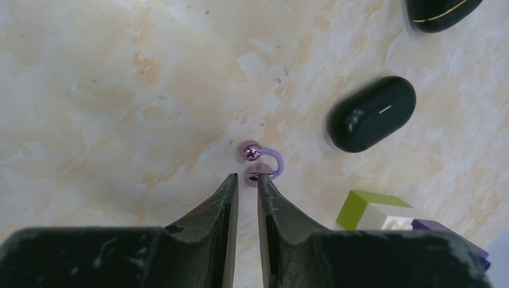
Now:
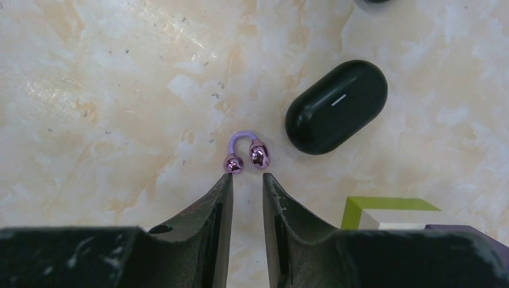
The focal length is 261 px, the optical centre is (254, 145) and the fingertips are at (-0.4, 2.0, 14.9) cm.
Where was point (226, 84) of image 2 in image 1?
[290, 71]
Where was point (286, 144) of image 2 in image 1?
[321, 138]
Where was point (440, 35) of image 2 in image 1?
[446, 69]
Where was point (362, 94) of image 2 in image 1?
[400, 108]
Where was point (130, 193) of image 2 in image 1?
[168, 167]
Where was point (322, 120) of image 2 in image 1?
[366, 124]
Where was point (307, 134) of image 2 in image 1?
[352, 134]
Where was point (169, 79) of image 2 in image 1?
[241, 53]
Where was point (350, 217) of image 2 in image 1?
[352, 209]
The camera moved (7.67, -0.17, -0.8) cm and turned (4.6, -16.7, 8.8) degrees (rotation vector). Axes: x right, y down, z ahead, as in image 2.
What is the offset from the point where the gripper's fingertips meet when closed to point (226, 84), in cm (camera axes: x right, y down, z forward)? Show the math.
Same point in image 1: (290, 71)
Lens distortion: small
Without the rotation = (290, 71) rotated by (-4.6, 16.7, -8.8) degrees = (360, 77)
Shift in x = 360 - 226 = 134 px
Pixels from centre = 360 - 254 = 106 px
Depth = (focal length · move right - pixels from centre · move ahead) / shift = (261 · 7.67 - 106 · (-0.8)) / 134 = (2001.87 - (-84.8)) / 134 = 2086.67 / 134 = 15.6 cm
Right of the camera = (x - centre x) · depth / focal length = (226 - 254) · 15.6 / 261 = -1.7 cm
Down from the camera = (y - centre y) · depth / focal length = (84 - 145) · 15.6 / 261 = -3.6 cm
Offset = (right, down, depth) - fingertips = (-1.7, -3.6, 15.6) - (-0.4, 2.0, 14.9) = (-1.3, -5.6, 0.7) cm
Would the fingertips close on that exact spot? no
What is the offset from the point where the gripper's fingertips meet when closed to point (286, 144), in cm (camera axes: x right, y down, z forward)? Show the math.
Same point in image 1: (321, 138)
Lens distortion: small
Without the rotation = (321, 138) rotated by (-4.6, 16.7, -8.8) degrees = (411, 142)
Shift in x = 411 - 286 = 125 px
Pixels from centre = 411 - 254 = 157 px
Depth = (focal length · move right - pixels from centre · move ahead) / shift = (261 · 7.67 - 157 · (-0.8)) / 125 = (2001.87 - (-125.6)) / 125 = 2127.47 / 125 = 17.0 cm
Right of the camera = (x - centre x) · depth / focal length = (286 - 254) · 17.0 / 261 = 2.1 cm
Down from the camera = (y - centre y) · depth / focal length = (144 - 145) · 17.0 / 261 = -0.1 cm
Offset = (right, down, depth) - fingertips = (2.1, -0.1, 17.0) - (-0.4, 2.0, 14.9) = (2.5, -2.1, 2.1) cm
Would the fingertips close on that exact spot? no
